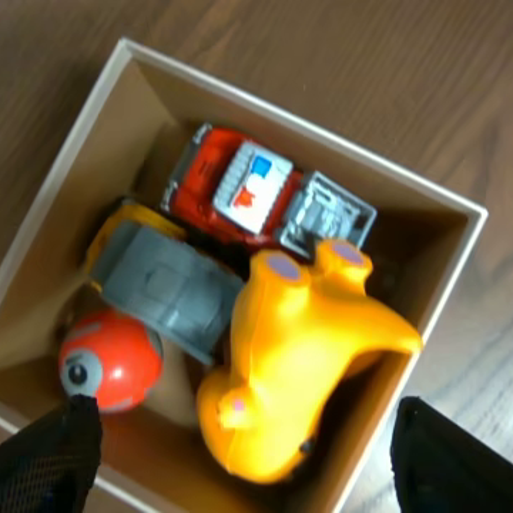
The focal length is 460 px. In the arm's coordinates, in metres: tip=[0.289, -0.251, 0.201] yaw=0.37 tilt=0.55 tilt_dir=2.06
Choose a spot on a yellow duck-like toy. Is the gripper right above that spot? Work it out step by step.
Yellow duck-like toy: at (299, 349)
Spot straight below the gripper: (253, 361)
Gap right in the image ≈ 0.018 m
Gap up in the image ≈ 0.006 m
Image right, in the arm's axes = (cos(yaw), sin(yaw)) = (cos(0.37), sin(0.37)) = (0.932, 0.362)
Image up, in the arm's axes = (-sin(yaw), cos(yaw)) = (-0.362, 0.932)
Move = gap right · image right + gap up · image up = 0.018 · (0.932, 0.362) + 0.006 · (-0.362, 0.932) = (0.015, 0.012) m
Goal = tip + move = (0.289, -0.251) + (0.015, 0.012) = (0.304, -0.239) m
Length of the move = √(0.015² + 0.012²) = 0.019 m
Lined up (within 0.02 m)? 0.019 < 0.02, so yes
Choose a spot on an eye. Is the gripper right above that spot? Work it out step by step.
Eye: at (77, 374)
Spot straight below the gripper: (253, 361)
Gap right in the image ≈ -0.092 m
Gap up in the image ≈ -0.013 m
Image right, in the arm's axes = (cos(yaw), sin(yaw)) = (cos(0.37), sin(0.37)) = (0.932, 0.362)
Image up, in the arm's axes = (-sin(yaw), cos(yaw)) = (-0.362, 0.932)
Move = gap right · image right + gap up · image up = -0.092 · (0.932, 0.362) + (-0.013) · (-0.362, 0.932) = (-0.081, -0.045) m
Goal = tip + move = (0.289, -0.251) + (-0.081, -0.045) = (0.208, -0.296) m
Length of the move = √((-0.081)² + (-0.045)²) = 0.093 m
Lined up (within 0.02 m)? 0.093 ≥ 0.02, so no
